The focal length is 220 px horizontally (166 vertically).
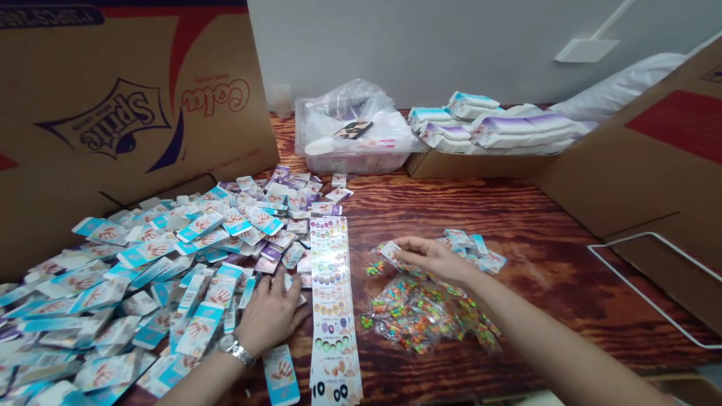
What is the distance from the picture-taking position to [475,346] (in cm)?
41.3

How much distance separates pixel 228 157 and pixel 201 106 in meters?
0.163

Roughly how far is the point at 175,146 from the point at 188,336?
1.445 feet

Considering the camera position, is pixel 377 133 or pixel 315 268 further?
pixel 377 133

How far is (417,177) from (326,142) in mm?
355

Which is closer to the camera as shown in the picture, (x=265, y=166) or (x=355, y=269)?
(x=355, y=269)

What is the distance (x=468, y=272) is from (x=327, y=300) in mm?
227

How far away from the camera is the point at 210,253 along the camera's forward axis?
36.6 cm

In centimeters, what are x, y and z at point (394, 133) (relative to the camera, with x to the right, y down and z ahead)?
(8.6, -25.0, 62.1)

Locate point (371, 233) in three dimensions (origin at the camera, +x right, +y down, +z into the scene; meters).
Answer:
(0.021, 0.099, 0.545)

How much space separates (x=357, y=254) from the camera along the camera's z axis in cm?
49.8

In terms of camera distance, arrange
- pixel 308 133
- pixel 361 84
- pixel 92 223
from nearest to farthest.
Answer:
pixel 92 223
pixel 308 133
pixel 361 84

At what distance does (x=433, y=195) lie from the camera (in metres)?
0.694

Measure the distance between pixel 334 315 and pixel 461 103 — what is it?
766 millimetres

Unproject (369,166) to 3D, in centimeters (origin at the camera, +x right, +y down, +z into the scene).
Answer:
(2.1, -14.6, 67.8)

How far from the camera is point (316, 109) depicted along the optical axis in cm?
71.1

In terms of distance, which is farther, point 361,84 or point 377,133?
point 361,84

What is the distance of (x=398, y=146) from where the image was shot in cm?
62.9

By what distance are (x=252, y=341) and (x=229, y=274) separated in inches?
6.01

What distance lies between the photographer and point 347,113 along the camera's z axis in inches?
28.58

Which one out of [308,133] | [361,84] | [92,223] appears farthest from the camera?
[361,84]

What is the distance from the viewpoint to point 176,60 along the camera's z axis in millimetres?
293

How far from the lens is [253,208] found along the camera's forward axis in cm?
41.3
